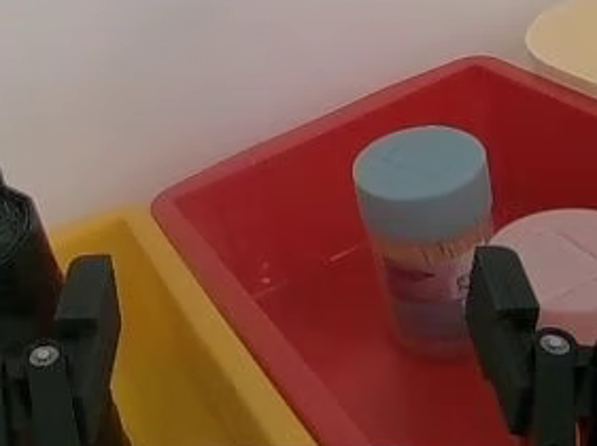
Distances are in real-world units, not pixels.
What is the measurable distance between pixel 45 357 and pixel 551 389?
9.0 centimetres

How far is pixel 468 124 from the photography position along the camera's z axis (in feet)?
1.33

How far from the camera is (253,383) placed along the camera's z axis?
244 mm

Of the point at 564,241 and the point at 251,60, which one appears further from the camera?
the point at 251,60

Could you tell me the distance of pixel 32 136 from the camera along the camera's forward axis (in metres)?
0.36

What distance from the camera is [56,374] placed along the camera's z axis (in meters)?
0.15

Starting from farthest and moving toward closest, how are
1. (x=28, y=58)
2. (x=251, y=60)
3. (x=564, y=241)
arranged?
1. (x=251, y=60)
2. (x=28, y=58)
3. (x=564, y=241)

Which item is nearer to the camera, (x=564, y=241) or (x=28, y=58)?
(x=564, y=241)

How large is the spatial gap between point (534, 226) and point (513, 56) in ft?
0.81

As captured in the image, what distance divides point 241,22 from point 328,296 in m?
0.13

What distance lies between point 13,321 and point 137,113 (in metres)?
0.23

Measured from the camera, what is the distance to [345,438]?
0.724ft

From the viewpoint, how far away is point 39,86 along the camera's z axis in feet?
1.16

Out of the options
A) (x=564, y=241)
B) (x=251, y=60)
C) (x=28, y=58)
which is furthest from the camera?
(x=251, y=60)

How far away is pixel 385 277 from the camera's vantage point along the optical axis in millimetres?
313

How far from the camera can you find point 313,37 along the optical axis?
16.21 inches

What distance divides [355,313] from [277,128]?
4.36 inches

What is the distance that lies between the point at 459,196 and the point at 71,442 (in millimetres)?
178

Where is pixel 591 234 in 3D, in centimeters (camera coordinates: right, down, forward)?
(8.5, 0.3, 24.7)

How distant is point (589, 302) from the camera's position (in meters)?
0.23

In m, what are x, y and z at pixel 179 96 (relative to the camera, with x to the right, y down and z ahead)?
(-0.056, -0.060, 0.389)

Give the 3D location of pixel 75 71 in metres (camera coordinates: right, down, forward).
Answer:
(-0.097, -0.066, 0.358)

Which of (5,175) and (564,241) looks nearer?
(564,241)
